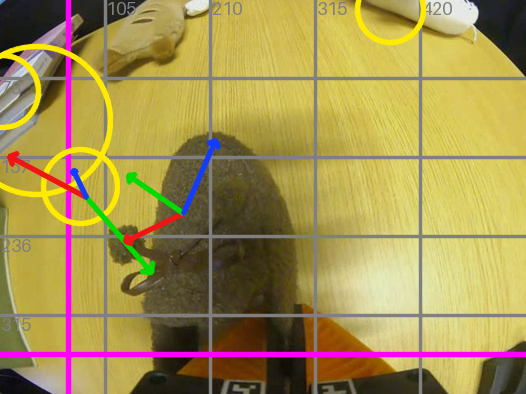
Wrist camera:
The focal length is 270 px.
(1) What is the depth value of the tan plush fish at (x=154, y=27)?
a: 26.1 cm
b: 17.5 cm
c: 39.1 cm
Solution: a: 26.1 cm
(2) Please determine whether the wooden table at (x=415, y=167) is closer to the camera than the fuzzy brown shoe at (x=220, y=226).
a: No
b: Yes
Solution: a: No
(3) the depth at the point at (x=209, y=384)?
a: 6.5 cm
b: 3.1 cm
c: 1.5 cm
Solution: a: 6.5 cm
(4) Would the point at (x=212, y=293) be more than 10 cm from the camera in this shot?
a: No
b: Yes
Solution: b: Yes
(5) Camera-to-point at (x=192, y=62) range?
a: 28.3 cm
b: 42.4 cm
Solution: a: 28.3 cm
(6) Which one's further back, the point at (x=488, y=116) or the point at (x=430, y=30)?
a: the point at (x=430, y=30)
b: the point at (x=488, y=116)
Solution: a: the point at (x=430, y=30)
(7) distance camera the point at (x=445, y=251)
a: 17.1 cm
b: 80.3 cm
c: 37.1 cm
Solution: a: 17.1 cm
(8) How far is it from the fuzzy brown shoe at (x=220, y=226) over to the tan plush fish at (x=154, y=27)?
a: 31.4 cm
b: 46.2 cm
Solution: a: 31.4 cm
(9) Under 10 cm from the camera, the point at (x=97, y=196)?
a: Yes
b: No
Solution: b: No
